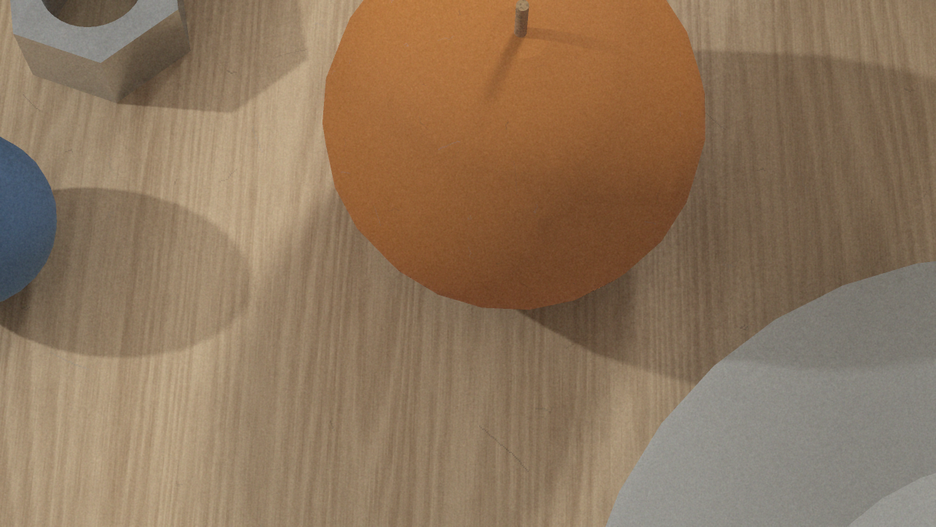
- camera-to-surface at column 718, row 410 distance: 0.367 meters
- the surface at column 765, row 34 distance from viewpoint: 0.420 meters
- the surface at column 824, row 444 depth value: 0.370 meters
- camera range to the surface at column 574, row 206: 0.334 meters
